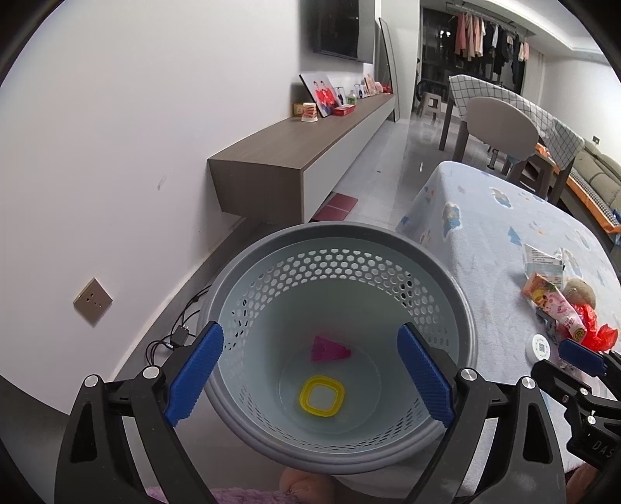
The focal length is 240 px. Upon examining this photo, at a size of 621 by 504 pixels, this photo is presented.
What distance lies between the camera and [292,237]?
28.2 cm

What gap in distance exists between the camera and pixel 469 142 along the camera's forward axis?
2.361 m

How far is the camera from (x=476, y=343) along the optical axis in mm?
170

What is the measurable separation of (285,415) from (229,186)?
2.075 ft

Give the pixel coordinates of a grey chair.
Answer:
[501, 124]

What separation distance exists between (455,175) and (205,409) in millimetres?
841

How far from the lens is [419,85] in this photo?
9.737ft

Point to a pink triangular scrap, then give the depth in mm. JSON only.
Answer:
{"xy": [328, 349], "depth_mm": 416}

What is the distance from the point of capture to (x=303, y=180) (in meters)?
0.594

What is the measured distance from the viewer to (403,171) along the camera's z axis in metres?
1.441

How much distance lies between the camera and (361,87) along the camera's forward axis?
5.049 ft

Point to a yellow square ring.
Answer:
(321, 396)

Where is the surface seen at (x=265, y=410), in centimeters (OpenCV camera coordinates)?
(-5.4, 17.8, 23.6)

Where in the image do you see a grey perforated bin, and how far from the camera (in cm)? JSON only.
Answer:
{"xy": [334, 229], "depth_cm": 28.9}

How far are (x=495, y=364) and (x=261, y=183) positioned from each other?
2.122 feet

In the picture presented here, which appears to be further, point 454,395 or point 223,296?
point 223,296

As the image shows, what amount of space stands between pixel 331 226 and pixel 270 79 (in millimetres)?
836

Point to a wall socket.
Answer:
[93, 301]

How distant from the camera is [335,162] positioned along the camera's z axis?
2.629 feet

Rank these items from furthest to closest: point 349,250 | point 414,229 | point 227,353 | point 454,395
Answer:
1. point 414,229
2. point 349,250
3. point 227,353
4. point 454,395

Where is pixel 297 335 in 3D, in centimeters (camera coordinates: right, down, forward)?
(-2.4, 13.1, 39.9)

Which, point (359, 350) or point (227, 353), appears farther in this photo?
point (359, 350)

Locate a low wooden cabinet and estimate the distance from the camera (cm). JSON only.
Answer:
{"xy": [295, 147], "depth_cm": 66.5}
